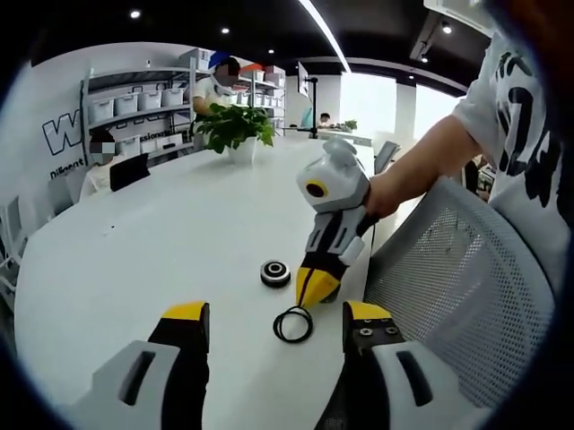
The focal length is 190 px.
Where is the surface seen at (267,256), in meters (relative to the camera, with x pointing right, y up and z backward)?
(-0.027, -0.065, -0.313)

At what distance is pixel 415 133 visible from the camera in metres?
3.740

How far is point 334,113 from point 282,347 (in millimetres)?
5390

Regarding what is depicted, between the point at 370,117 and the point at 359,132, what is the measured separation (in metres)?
0.536

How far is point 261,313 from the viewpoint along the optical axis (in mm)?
217

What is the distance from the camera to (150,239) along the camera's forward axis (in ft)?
1.104

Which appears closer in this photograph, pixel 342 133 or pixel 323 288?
pixel 323 288

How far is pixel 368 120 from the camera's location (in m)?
4.175

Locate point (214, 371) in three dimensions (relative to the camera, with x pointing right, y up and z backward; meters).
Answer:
(-0.074, -0.164, -0.144)

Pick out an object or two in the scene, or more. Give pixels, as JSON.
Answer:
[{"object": "mesh chair", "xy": [448, 278]}]

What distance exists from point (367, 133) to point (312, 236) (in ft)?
16.840

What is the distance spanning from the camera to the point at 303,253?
0.322m

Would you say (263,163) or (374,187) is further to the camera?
(263,163)

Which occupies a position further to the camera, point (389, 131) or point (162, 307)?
point (389, 131)

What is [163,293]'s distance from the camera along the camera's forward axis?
227mm

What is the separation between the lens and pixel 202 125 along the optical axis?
71.0cm

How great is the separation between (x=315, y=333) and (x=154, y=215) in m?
0.470

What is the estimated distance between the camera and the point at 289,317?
213mm
